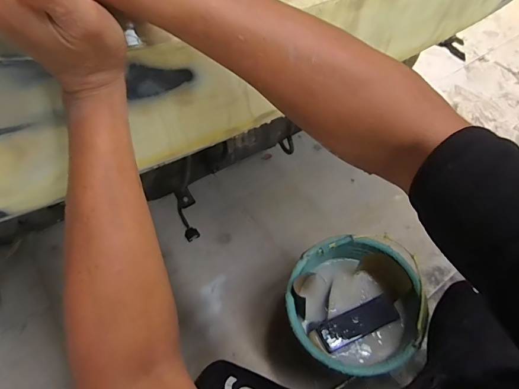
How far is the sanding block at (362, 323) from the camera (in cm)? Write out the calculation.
Endpoints: (320, 340), (393, 304)
Actual size ≈ 18.5 cm
Size in pixels = sqrt((393 - 320)^2 + (340 - 304)^2) = 81 px
Focal length ≈ 350 px
Distance = focal length * actual size / size in pixels = 350 * 18.5 / 81 = 79.9 cm
